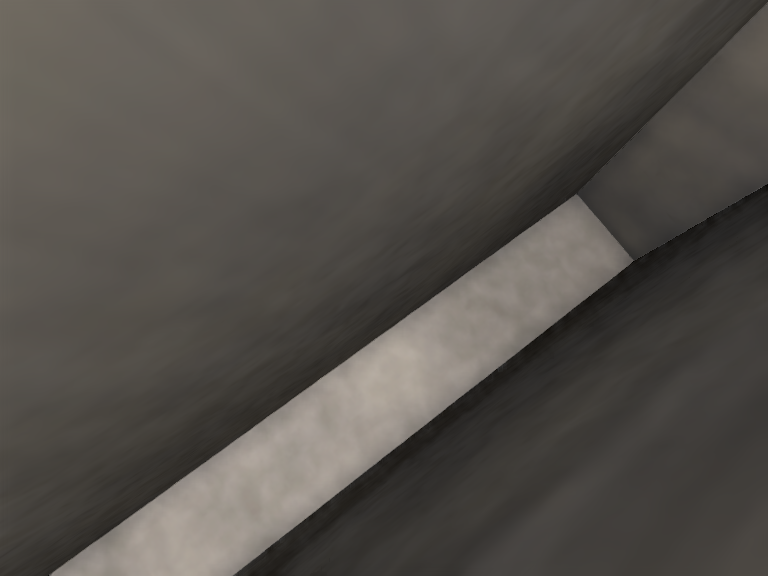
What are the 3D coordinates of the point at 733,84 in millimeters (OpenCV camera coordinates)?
(512, -298, 801)

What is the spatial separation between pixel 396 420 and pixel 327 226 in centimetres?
81.2

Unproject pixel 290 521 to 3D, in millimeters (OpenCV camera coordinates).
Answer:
(-177, 442, 1035)

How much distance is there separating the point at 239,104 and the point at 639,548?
204mm

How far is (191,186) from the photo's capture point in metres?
0.209

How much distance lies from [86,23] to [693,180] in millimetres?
1046

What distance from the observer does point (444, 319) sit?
1160 millimetres

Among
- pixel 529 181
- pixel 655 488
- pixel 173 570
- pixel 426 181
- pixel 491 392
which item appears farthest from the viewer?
pixel 173 570

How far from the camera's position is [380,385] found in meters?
1.113

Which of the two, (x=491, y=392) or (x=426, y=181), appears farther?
(x=491, y=392)

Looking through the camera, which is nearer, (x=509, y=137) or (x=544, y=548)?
(x=544, y=548)

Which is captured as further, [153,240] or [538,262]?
[538,262]

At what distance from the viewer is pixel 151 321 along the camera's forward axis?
11.64 inches

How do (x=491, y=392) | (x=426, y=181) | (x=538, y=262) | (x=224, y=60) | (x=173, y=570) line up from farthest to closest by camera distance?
(x=538, y=262), (x=173, y=570), (x=491, y=392), (x=426, y=181), (x=224, y=60)

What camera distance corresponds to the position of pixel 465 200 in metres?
0.548

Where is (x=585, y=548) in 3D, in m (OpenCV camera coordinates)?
(0.078, 0.101, 0.213)

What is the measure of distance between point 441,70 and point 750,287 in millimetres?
283

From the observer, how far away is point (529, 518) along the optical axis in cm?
28.0

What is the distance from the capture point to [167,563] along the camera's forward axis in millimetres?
1000

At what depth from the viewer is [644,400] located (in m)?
0.323

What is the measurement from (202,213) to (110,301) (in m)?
0.061

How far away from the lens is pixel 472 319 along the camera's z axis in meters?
1.165

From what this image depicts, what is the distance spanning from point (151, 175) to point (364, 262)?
316 mm
